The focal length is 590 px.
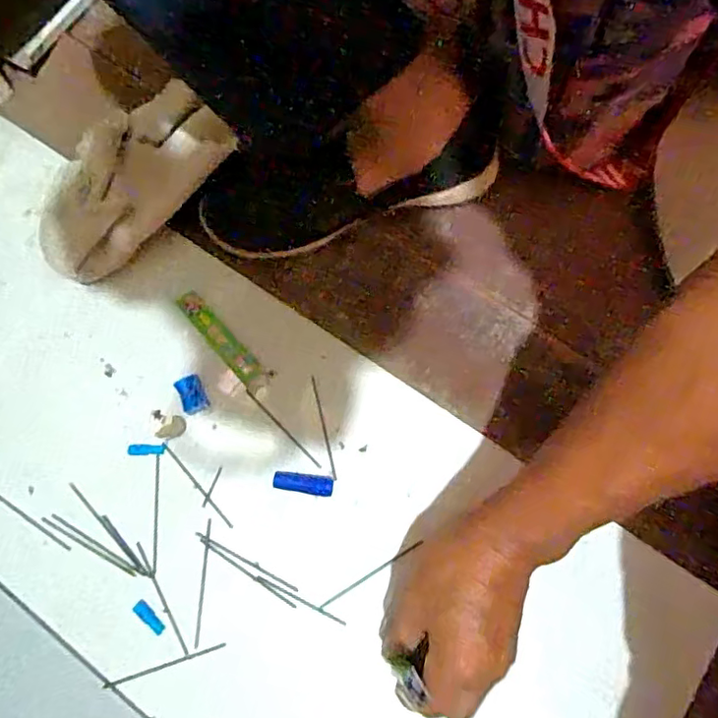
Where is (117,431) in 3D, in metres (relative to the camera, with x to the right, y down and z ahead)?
(-0.198, 0.059, 0.481)

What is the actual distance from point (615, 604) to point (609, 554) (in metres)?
0.04

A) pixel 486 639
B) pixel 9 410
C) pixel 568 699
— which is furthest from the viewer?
pixel 9 410

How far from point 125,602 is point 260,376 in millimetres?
198

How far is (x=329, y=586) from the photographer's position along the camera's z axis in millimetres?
439

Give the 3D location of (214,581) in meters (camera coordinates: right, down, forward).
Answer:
(-0.109, 0.168, 0.442)

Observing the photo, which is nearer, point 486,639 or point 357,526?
point 486,639

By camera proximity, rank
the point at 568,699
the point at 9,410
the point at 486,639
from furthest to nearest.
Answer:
the point at 9,410 > the point at 568,699 > the point at 486,639

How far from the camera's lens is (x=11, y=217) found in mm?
542

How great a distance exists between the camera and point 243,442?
479 mm

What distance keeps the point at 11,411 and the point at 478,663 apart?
1.358 feet

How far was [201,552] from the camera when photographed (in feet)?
1.48

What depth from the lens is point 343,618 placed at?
437mm

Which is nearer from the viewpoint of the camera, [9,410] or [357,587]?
[357,587]

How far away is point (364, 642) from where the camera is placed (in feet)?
1.43

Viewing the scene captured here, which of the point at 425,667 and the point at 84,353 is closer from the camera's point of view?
the point at 425,667

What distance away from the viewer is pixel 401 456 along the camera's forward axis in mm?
473

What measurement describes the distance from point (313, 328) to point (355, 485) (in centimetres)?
13.8

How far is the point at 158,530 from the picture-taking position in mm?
456

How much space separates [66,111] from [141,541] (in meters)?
0.50

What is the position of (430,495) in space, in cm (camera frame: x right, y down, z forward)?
(5.6, 10.7, 46.0)

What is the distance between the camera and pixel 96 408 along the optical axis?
491 mm

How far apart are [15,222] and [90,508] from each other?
0.911ft
